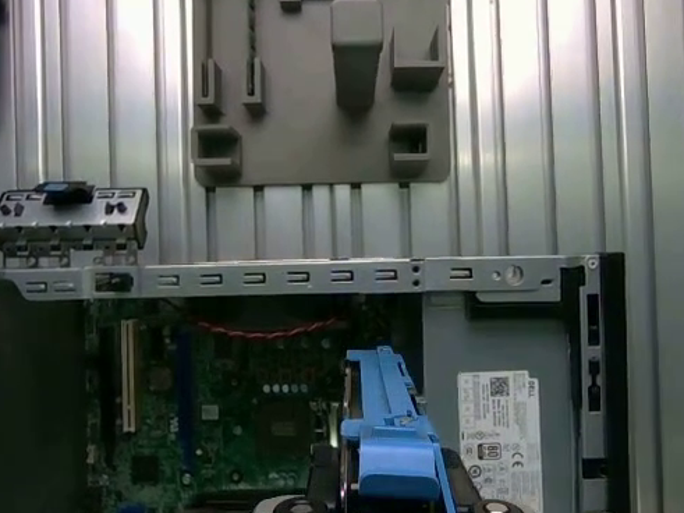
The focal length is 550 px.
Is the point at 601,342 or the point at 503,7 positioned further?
the point at 503,7

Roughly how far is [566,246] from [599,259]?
0.581 ft

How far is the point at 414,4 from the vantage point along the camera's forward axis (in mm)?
447

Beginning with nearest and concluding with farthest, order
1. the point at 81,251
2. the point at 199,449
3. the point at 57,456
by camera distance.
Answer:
the point at 81,251 → the point at 57,456 → the point at 199,449

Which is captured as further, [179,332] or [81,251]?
[179,332]

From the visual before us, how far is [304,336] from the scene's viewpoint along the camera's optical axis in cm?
43.0

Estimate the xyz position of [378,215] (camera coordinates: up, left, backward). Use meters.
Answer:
(0.034, -0.030, -0.451)

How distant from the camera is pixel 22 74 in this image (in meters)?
0.46

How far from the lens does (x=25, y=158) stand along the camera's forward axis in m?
0.46

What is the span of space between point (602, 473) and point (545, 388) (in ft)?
0.17

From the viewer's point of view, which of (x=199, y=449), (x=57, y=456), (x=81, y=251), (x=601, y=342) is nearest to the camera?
(x=601, y=342)

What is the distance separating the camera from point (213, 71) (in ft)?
1.40

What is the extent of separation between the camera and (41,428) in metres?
0.36

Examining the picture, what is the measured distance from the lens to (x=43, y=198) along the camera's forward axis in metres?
0.33

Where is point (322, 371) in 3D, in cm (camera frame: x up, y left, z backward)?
(-9.0, 1.5, -42.9)

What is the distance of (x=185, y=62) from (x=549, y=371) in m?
0.37

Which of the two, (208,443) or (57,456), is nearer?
(57,456)

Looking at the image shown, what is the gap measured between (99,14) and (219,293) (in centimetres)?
31.8

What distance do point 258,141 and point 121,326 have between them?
7.19 inches

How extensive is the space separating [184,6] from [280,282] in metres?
0.30

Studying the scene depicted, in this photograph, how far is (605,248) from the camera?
44.6cm

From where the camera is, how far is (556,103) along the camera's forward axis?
45.0 centimetres

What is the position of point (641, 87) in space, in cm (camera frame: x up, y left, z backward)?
(14.0, -24.7, -44.9)
